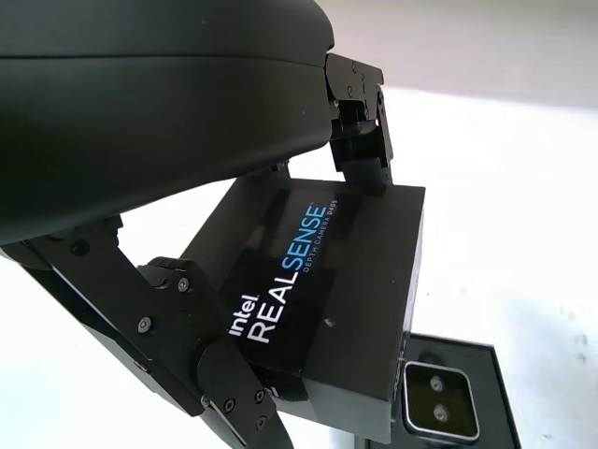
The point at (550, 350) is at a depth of 10.8 in.
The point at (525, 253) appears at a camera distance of 12.8 in.
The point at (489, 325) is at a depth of 11.0 in.
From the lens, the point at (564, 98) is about 18.6 in away.
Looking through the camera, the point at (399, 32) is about 17.4 in away.
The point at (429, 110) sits 17.8 in from the camera.
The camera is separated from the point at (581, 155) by 16.4 in.
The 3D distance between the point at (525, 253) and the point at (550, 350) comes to 3.4 in.
